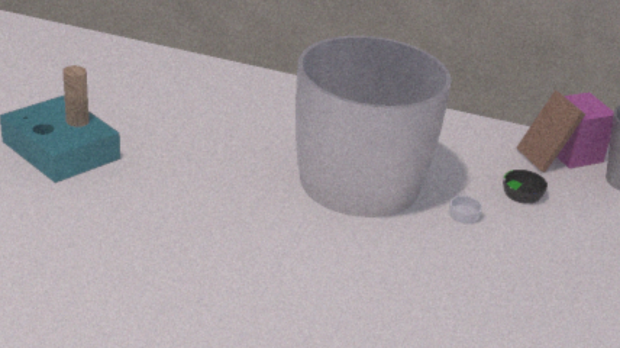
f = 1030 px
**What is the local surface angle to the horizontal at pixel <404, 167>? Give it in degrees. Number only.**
85

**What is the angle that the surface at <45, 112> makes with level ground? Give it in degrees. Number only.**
0

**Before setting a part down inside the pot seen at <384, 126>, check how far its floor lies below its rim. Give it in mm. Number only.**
132

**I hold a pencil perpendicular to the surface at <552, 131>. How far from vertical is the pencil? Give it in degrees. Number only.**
62

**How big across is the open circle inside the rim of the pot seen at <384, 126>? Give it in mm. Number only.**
149

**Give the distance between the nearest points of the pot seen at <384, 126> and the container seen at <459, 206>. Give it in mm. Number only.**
35

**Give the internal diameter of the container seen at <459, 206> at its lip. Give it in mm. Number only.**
32

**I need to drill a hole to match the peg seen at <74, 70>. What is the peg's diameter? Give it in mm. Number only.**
24

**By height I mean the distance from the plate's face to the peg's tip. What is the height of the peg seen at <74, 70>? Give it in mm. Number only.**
60

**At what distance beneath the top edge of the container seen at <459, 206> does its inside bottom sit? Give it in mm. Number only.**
11

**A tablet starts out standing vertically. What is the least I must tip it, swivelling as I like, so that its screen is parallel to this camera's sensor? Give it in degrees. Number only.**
32

